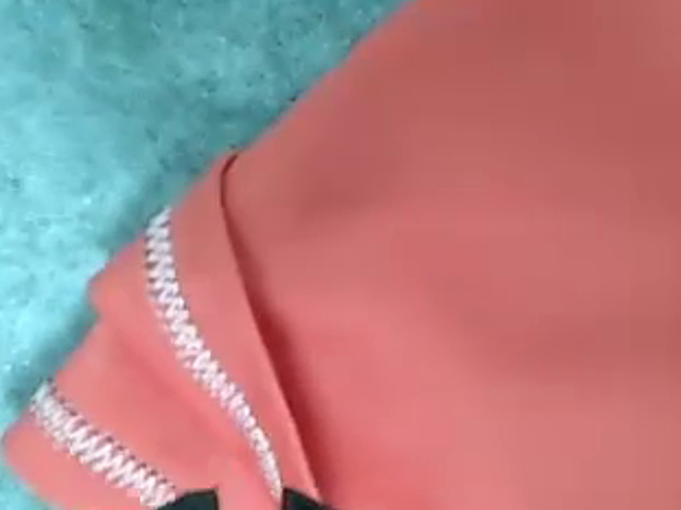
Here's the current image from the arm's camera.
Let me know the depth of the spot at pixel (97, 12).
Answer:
around 16.8 centimeters
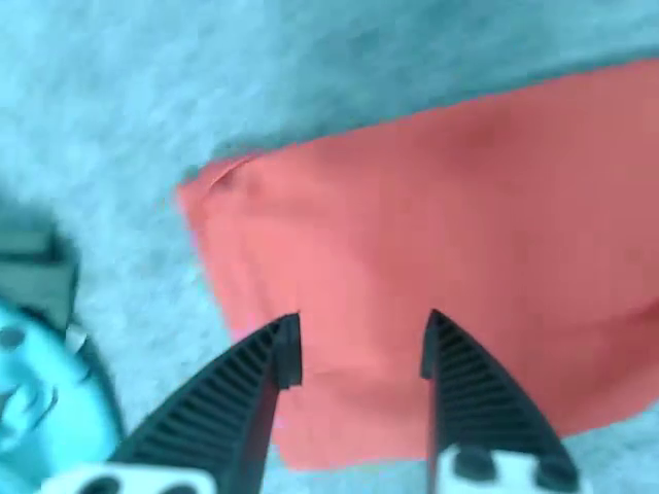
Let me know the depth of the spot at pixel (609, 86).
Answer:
around 17.5 centimeters
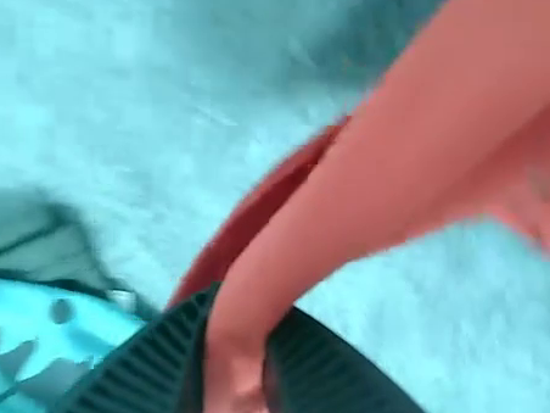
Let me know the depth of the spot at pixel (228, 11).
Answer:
around 19.5 centimeters
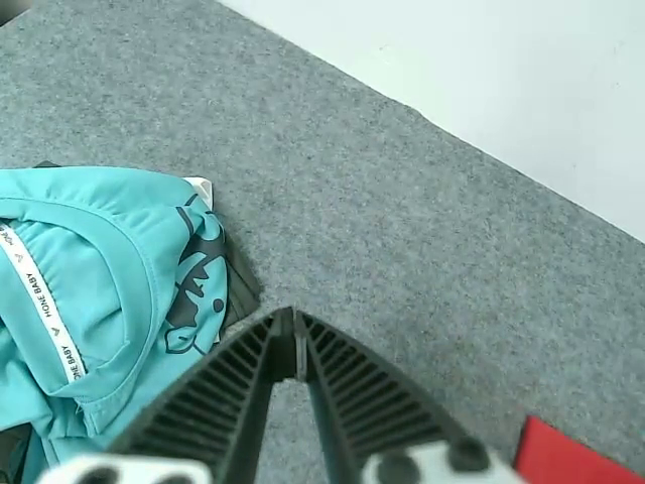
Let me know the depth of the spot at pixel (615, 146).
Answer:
around 42.1 centimeters
